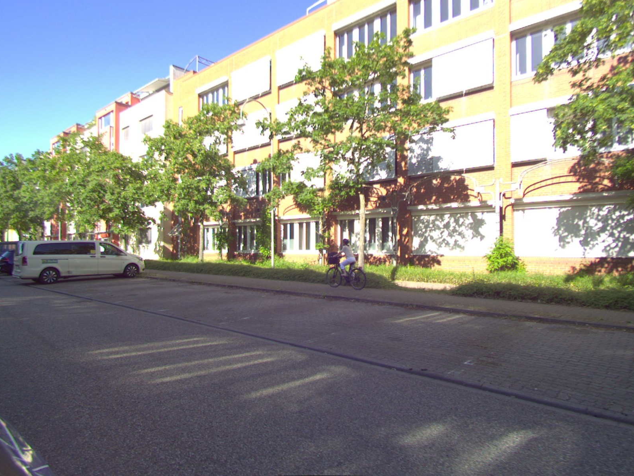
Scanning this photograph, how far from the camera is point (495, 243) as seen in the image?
54.0 feet

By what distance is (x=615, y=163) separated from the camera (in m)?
12.8

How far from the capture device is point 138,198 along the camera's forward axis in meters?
26.7

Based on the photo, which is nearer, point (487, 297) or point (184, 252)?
point (487, 297)

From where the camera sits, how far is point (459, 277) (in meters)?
15.8

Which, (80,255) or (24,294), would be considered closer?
(24,294)

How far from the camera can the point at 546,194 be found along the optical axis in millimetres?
15110

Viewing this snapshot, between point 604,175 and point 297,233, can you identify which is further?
point 297,233

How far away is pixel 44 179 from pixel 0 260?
12936 millimetres

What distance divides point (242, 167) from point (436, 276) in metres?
16.4

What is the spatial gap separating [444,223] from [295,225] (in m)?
13.1

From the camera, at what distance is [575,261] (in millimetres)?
14442

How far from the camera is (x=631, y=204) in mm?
13542

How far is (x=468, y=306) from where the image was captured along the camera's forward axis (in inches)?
378

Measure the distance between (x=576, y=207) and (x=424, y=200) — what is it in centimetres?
606

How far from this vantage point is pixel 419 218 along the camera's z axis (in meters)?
18.9

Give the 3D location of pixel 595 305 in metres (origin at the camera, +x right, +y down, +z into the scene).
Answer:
(6.96, 1.63, 9.77)

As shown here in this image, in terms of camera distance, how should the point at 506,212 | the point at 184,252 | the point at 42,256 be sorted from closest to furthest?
1. the point at 506,212
2. the point at 42,256
3. the point at 184,252

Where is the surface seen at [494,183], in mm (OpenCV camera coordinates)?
(7361, -2191, 16278)

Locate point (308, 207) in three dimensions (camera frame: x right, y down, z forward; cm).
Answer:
(-43, -163, 2154)

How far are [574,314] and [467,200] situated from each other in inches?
369

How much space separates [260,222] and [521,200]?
15908 millimetres

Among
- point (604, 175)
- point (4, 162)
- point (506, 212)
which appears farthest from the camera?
point (4, 162)
